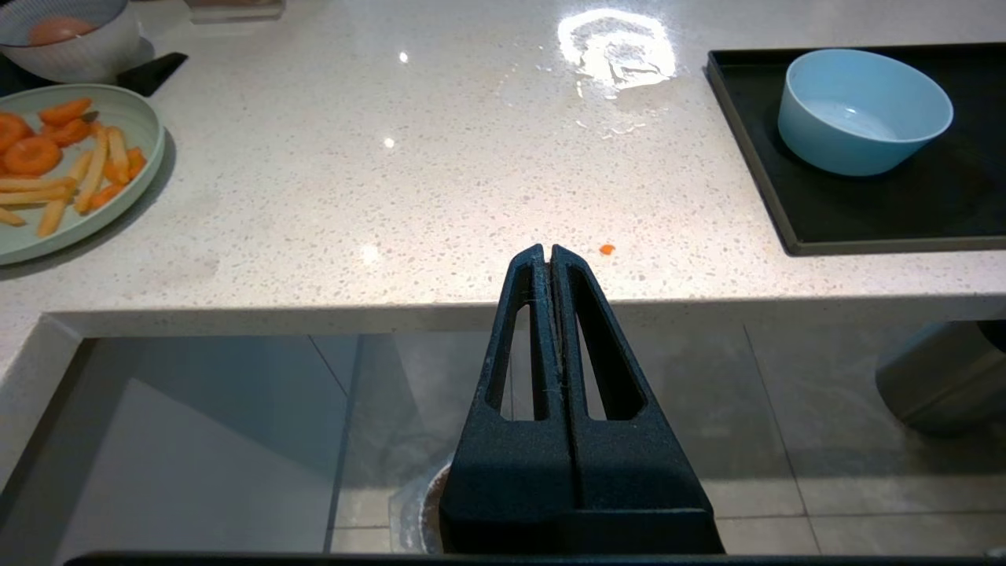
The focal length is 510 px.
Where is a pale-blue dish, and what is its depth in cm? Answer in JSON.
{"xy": [864, 111], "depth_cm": 44.8}
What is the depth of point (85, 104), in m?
0.44
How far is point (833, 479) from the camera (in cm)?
106.9
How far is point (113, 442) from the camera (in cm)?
42.4
